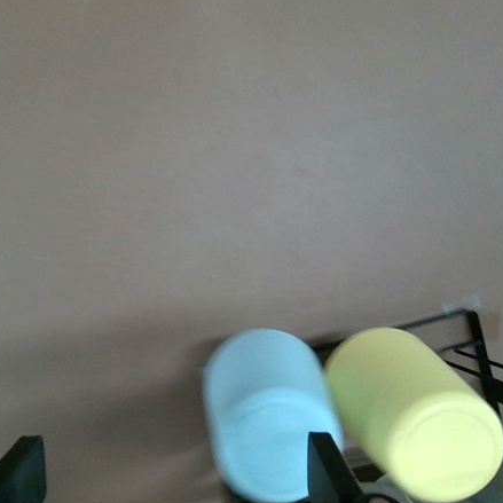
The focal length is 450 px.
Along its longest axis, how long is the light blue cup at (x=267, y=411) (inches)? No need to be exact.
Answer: 4 in, roughly.
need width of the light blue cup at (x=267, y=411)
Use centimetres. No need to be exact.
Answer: 6 cm
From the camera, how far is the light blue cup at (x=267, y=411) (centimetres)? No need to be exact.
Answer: The depth is 21 cm.
